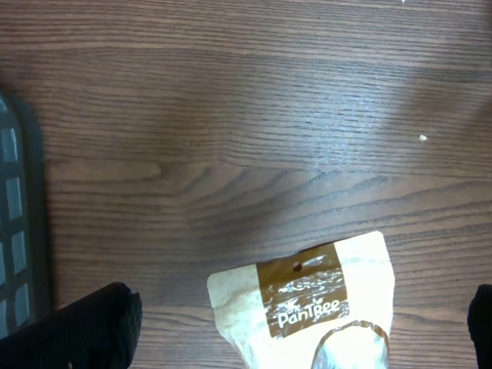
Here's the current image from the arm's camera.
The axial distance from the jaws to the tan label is 14.2 cm.
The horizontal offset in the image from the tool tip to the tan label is 0.6 cm to the right.
